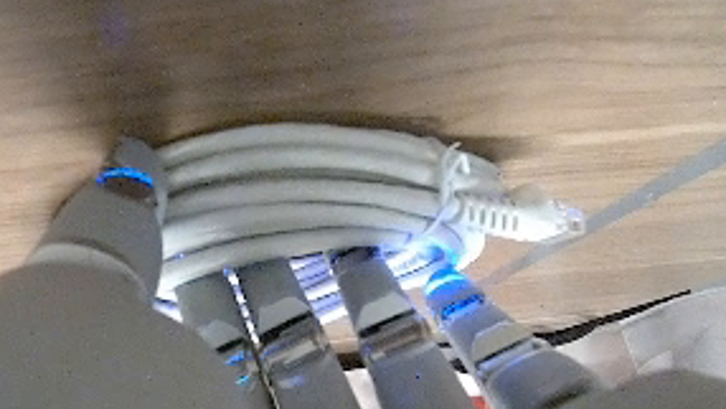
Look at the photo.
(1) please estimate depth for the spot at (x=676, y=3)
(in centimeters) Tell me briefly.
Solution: Maybe 12.3 centimetres.
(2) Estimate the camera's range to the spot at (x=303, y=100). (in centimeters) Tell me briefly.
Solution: That's 11.7 centimetres.
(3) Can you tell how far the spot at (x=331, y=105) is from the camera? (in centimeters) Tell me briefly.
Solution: Approximately 12.1 centimetres.
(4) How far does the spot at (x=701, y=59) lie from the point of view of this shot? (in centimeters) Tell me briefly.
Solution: Depth: 14.3 centimetres.
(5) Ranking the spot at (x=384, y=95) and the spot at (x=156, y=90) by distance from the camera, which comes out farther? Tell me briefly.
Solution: The spot at (x=384, y=95) sits farther back.
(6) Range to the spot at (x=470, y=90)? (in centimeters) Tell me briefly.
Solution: Depth: 13.0 centimetres.
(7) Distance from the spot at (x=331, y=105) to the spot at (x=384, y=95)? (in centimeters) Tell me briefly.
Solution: Estimated: 1.0 centimetres.
